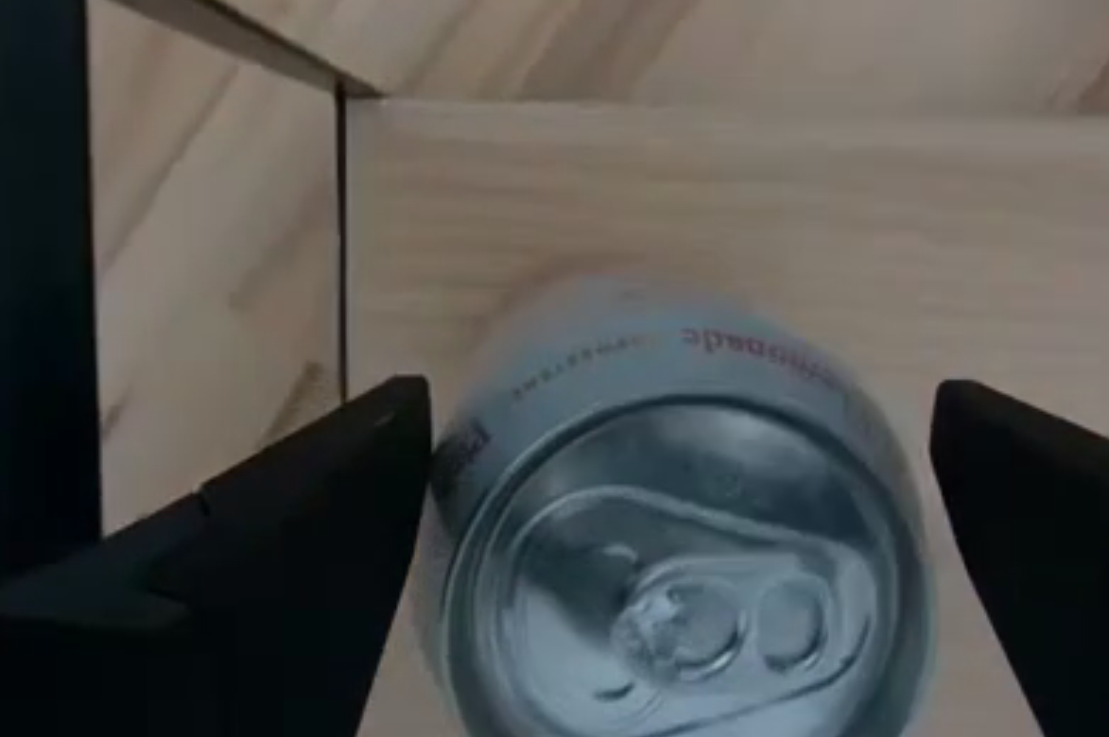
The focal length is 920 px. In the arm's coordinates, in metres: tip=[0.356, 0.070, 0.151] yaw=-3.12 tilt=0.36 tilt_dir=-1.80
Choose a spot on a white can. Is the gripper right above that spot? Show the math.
White can: at (670, 582)
Where the gripper would land: (692, 426)
Gap right in the image ≈ -0.004 m
Gap up in the image ≈ -0.016 m
Image right, in the arm's axes = (cos(yaw), sin(yaw)) = (cos(-3.12), sin(-3.12)) = (-1.000, -0.022)
Image up, in the arm's axes = (-sin(yaw), cos(yaw)) = (0.022, -1.000)
Move = gap right × image right + gap up × image up = -0.004 × (-1.000, -0.022) + (-0.016) × (0.022, -1.000) = (0.004, 0.016) m
Goal = tip + move = (0.356, 0.070) + (0.004, 0.016) = (0.360, 0.086) m
Length of the move = √(0.004² + 0.016²) = 0.016 m
Lined up (within 0.02 m)? 0.016 < 0.02, so yes
